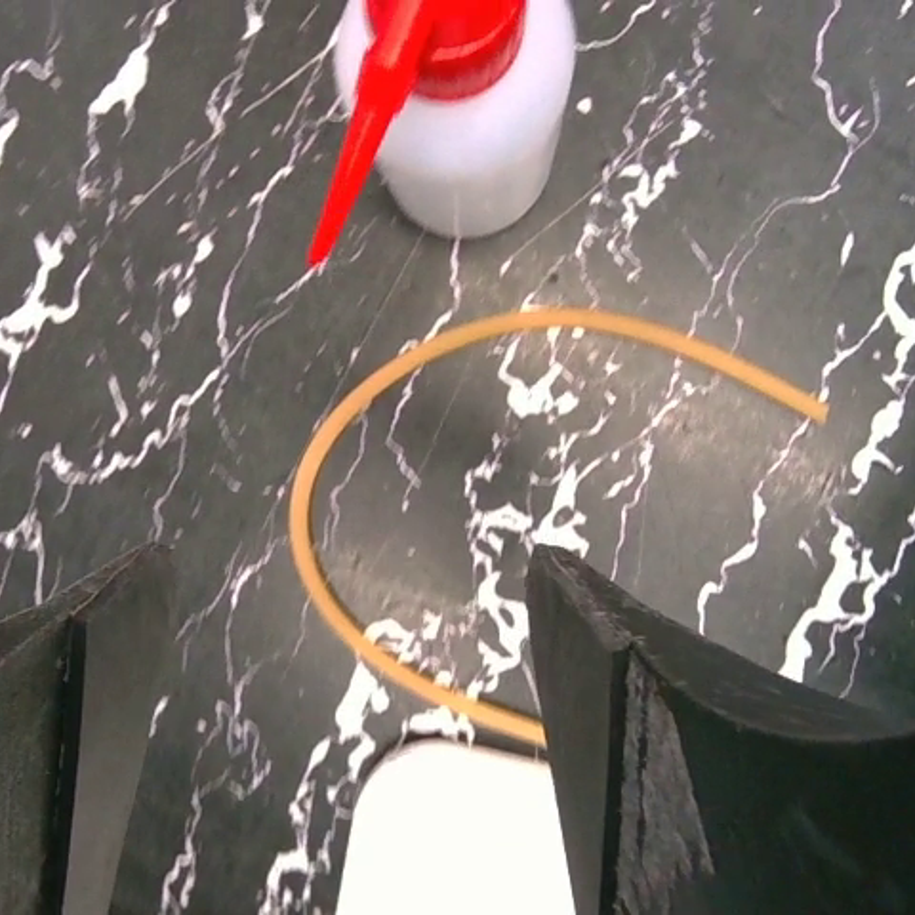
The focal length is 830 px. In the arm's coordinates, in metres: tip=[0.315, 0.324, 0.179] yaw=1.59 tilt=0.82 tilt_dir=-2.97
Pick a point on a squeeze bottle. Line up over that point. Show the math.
Squeeze bottle: pixel (452, 67)
Where the gripper would land: (435, 486)
Gap right in the picture ≈ 0.018 m
Gap up in the picture ≈ 0.097 m
Picture right, in the arm's axes = (cos(yaw), sin(yaw)) = (cos(1.59), sin(1.59)) = (-0.019, 1.000)
Picture up, in the arm's axes = (-sin(yaw), cos(yaw)) = (-1.000, -0.019)
Move = gap right × picture right + gap up × picture up = 0.018 × (-0.019, 1.000) + 0.097 × (-1.000, -0.019) = (-0.097, 0.016) m
Goal = tip + move = (0.315, 0.324) + (-0.097, 0.016) = (0.218, 0.340) m
Length of the move = √((-0.097)² + 0.016²) = 0.098 m
Lined up already (within 0.02 m)? 0.098 ≥ 0.02, so no
